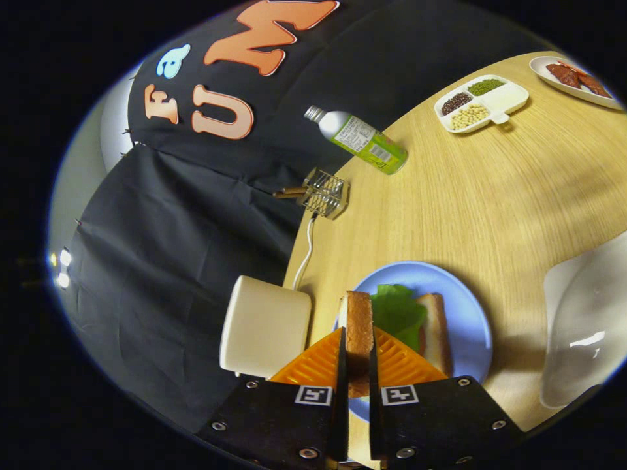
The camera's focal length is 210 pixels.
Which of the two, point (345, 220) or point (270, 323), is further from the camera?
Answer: point (345, 220)
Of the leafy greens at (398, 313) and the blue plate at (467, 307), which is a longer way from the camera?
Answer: the leafy greens
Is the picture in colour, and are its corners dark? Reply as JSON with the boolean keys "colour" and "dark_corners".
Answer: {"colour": true, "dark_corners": true}
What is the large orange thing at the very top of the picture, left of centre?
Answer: A letter M
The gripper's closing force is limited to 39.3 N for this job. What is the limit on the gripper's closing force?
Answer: 39.3 N
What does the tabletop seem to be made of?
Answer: It seems to be made of light wood or a wood-look laminate.
